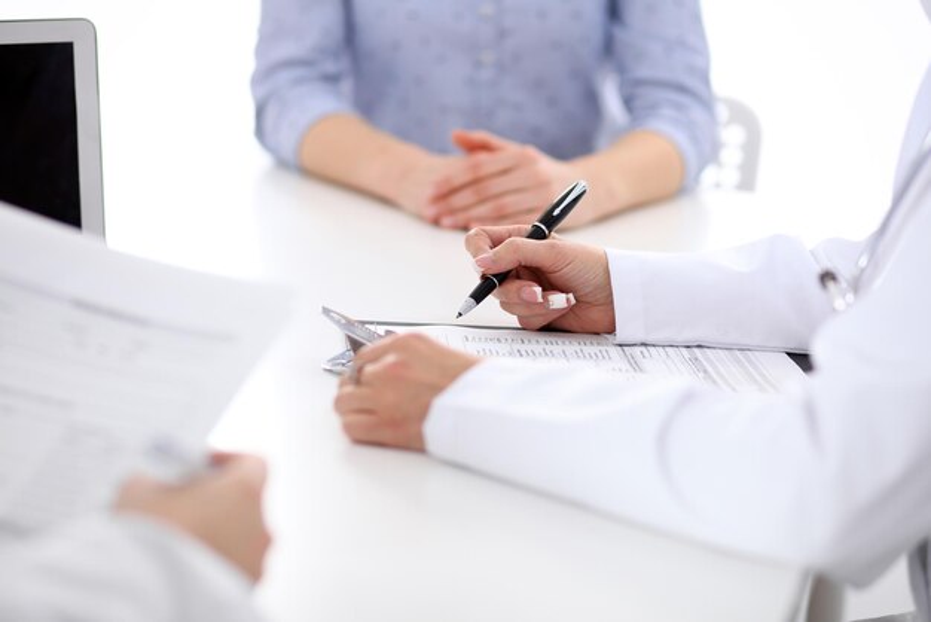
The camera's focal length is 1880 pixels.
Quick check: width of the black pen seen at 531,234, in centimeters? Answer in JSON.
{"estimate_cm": 1.4}

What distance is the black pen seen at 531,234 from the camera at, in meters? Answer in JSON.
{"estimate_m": 1.315}

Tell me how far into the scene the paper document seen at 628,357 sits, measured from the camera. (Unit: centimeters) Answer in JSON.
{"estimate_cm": 122.9}

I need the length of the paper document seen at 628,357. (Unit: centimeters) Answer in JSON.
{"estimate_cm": 28.1}

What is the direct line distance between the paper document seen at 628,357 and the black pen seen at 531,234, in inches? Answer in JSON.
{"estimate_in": 5.3}

